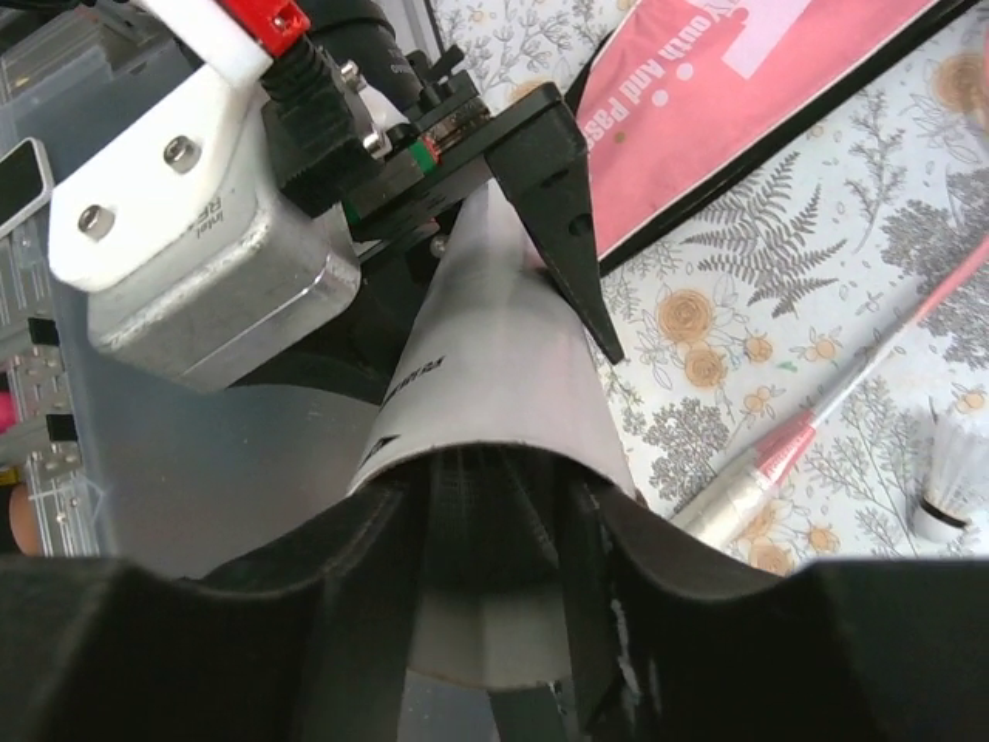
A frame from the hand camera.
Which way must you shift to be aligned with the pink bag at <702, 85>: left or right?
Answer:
right
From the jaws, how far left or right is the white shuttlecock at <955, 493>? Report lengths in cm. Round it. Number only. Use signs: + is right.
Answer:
30
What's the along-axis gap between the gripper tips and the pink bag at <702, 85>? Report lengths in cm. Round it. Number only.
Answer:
37
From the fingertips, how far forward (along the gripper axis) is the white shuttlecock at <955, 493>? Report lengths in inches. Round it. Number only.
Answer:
5
